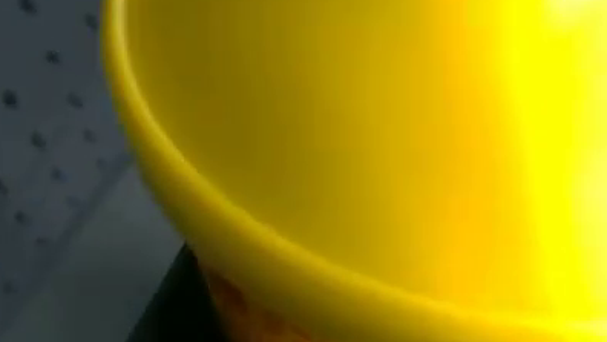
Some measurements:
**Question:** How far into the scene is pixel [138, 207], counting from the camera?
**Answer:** 0.267 m

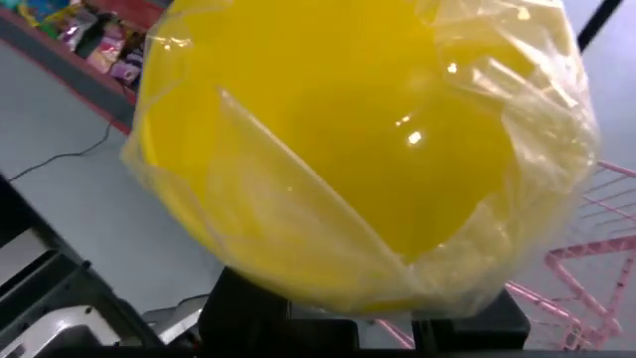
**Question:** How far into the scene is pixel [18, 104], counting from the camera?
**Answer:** 1.697 m

